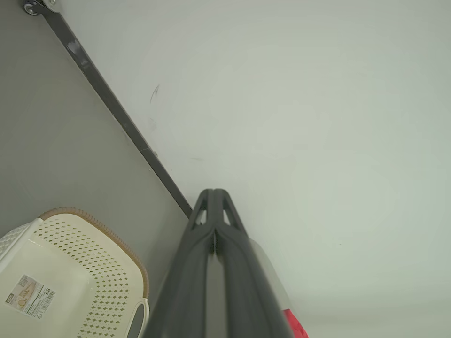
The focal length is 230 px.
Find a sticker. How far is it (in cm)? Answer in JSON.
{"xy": [30, 297], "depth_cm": 44.0}
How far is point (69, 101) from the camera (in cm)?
63.5
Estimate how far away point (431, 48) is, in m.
0.536
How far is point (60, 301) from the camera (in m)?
0.493
